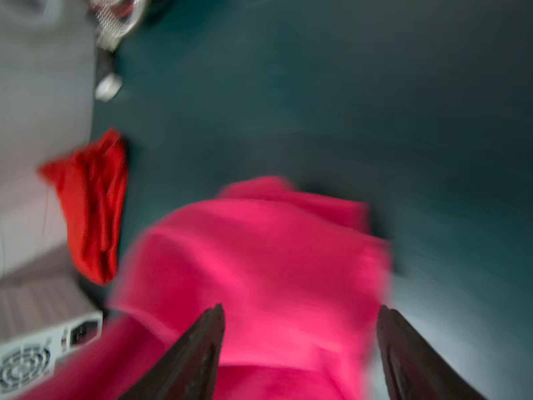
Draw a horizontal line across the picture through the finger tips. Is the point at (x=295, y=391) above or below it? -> below
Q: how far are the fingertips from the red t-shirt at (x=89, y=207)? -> 0.436 meters
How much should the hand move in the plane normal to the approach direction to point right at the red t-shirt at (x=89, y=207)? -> left by 0.337 meters and down by 0.092 meters
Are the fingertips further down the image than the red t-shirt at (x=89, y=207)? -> yes
